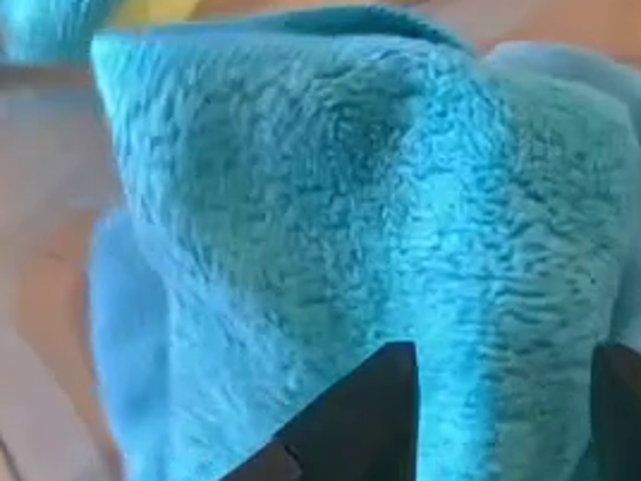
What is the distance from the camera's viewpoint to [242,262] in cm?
16.5

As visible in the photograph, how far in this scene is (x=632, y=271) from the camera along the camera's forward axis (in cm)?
18.6

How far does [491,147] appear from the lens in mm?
149

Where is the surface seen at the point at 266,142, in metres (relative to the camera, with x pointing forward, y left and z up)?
(0.160, 0.010, 0.020)

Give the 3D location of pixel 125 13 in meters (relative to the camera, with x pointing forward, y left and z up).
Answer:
(0.243, 0.057, 0.068)

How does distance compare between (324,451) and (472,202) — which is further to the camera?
(472,202)

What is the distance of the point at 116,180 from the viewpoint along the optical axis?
25.2cm

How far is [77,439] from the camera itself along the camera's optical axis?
0.24 m

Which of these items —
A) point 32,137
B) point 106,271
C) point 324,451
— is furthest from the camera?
point 32,137

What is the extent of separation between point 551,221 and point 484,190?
15 mm

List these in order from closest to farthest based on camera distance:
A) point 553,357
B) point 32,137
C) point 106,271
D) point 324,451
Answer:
point 324,451
point 553,357
point 106,271
point 32,137

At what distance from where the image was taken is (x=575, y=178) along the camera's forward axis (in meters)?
0.15

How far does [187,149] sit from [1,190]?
0.11 m

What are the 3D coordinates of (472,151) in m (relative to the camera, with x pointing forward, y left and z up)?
(0.150, -0.030, 0.017)

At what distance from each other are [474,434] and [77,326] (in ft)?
0.47

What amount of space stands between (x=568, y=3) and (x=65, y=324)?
0.20 metres

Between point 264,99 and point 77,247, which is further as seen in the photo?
point 77,247

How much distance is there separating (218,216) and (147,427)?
82mm

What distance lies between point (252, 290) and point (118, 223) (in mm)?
78

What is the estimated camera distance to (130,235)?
0.745 feet

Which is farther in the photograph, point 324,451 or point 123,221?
point 123,221

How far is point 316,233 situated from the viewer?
0.16m

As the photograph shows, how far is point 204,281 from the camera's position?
0.553 feet
